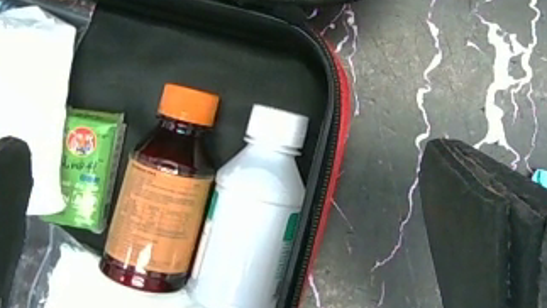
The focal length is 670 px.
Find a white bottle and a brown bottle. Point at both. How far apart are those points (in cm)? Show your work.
White bottle: pixel (243, 259), depth: about 31.2 cm
Brown bottle: pixel (163, 197), depth: about 31.9 cm
Gap in the image plane: about 4.7 cm
Depth gap = 31.9 - 31.2 = 0.7 cm
Straight-line distance = sqrt(gap in the image plane^2 + depth gap^2) = sqrt(4.7^2 + 0.7^2) = 4.8 cm
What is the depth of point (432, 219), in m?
0.14
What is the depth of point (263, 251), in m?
0.31
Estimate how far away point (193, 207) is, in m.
0.33
